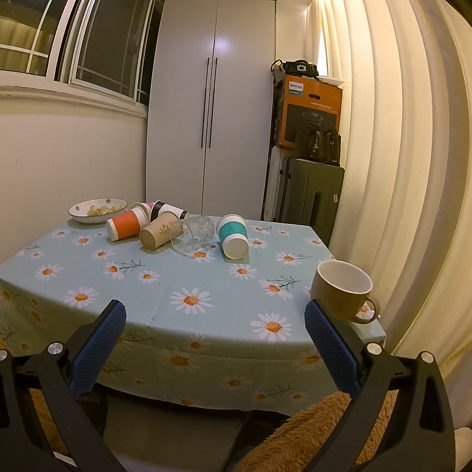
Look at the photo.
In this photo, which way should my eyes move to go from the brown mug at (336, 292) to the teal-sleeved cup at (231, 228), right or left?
Left

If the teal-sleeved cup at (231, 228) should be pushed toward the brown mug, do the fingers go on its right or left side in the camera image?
Left

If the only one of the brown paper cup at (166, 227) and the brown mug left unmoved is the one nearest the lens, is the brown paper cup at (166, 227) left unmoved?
No

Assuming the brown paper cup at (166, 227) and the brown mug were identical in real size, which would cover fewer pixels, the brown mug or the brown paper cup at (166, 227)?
The brown paper cup

